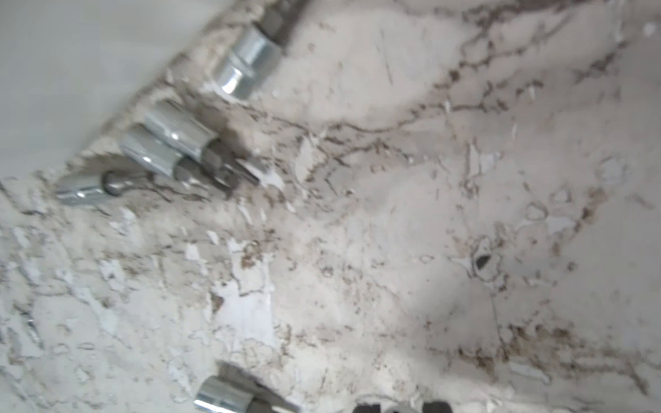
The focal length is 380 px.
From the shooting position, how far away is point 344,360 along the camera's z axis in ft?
0.39

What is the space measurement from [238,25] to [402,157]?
5.6 cm

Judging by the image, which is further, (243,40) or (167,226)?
(167,226)

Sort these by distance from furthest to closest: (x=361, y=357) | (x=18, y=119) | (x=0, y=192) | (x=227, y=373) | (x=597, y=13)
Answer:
1. (x=0, y=192)
2. (x=227, y=373)
3. (x=361, y=357)
4. (x=18, y=119)
5. (x=597, y=13)

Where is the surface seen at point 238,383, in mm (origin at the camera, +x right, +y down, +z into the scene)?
(-31, 58, 140)

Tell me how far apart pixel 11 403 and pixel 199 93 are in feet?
0.59

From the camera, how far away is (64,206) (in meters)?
0.15

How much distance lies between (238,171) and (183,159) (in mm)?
18

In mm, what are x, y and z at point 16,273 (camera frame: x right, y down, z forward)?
(-125, 26, 176)

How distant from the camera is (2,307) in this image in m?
0.18

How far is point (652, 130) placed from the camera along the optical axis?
0.07 m

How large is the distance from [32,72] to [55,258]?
0.10 m

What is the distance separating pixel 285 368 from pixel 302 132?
2.90 inches

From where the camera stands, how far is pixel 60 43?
77mm

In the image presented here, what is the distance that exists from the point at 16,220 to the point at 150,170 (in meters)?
0.08

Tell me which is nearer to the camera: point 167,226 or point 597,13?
point 597,13

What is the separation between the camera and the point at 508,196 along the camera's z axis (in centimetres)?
8.9

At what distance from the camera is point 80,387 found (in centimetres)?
17.8

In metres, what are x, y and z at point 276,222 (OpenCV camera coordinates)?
(-0.015, 0.005, 0.119)

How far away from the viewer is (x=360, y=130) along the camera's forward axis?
0.332 ft

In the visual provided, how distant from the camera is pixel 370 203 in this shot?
0.10 metres

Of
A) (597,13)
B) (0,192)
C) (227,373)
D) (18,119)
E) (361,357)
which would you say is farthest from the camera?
(0,192)
